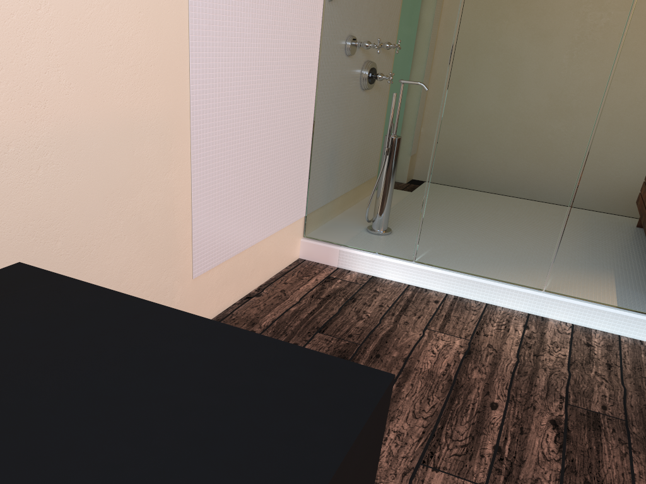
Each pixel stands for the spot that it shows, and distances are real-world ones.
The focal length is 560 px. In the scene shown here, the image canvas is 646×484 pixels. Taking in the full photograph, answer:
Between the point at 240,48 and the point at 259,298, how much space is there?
1179 mm

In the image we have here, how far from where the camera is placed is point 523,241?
2.76m

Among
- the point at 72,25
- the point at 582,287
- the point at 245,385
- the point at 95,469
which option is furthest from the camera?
the point at 582,287

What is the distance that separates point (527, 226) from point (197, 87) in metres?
1.68

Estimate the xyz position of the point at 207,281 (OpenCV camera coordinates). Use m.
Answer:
(-0.50, 0.07, 2.43)

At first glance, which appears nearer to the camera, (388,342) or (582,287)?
(388,342)

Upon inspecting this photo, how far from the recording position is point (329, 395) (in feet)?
2.64

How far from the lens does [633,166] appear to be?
96.3 inches

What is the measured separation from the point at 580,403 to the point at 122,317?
6.18ft

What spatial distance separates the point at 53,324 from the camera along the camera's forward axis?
0.92m

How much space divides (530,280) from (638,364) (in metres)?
0.61

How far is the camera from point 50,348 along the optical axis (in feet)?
2.81

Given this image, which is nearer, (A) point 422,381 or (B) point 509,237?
(A) point 422,381

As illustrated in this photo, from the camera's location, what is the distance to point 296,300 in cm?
280

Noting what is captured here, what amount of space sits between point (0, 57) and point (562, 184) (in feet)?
7.44

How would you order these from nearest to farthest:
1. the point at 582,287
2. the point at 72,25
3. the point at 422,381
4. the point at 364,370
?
the point at 364,370 < the point at 72,25 < the point at 422,381 < the point at 582,287

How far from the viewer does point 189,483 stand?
64 cm

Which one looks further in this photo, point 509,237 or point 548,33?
point 509,237

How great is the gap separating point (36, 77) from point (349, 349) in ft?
5.09

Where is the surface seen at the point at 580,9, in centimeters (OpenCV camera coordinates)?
(108, -106, 233)

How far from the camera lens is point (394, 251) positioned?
121 inches

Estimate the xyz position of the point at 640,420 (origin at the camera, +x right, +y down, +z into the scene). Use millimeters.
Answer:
(1200, 590, 2117)

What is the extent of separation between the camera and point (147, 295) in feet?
6.79
